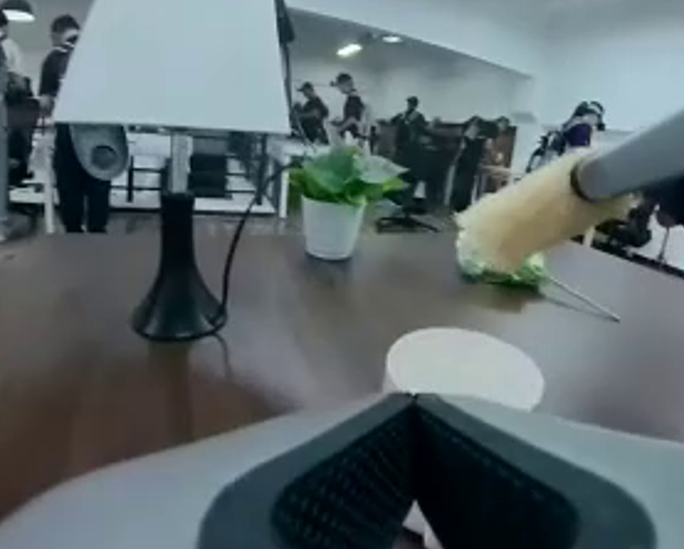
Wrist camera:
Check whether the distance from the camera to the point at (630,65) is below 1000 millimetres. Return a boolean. false
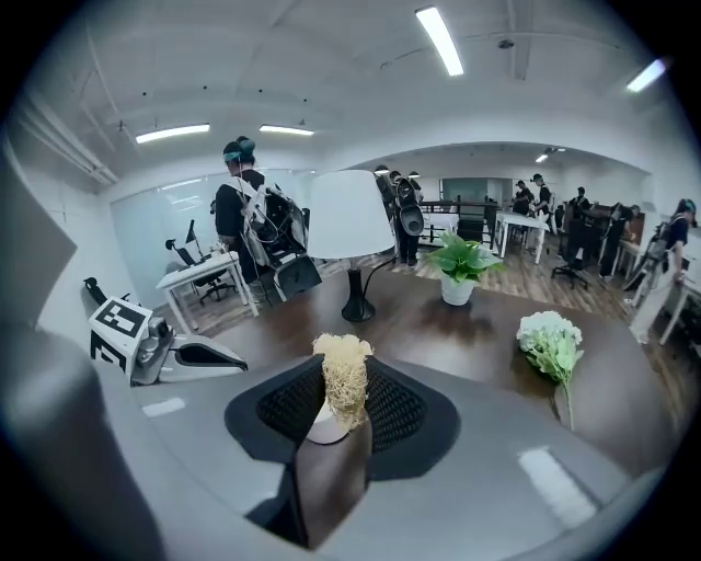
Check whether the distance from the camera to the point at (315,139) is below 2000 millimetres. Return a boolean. false
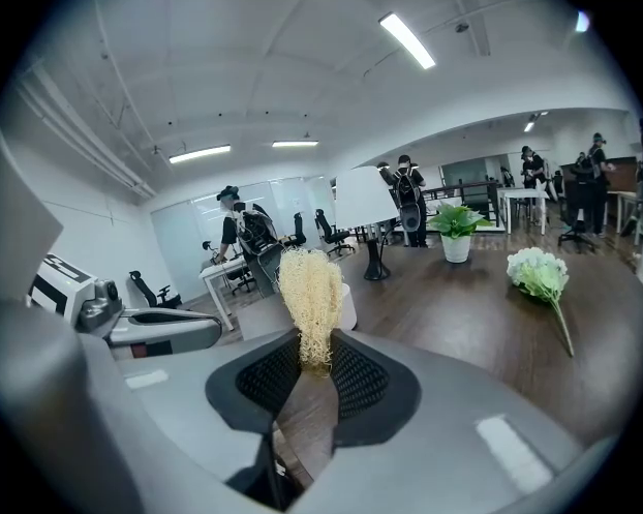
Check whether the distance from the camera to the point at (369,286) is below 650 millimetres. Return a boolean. true
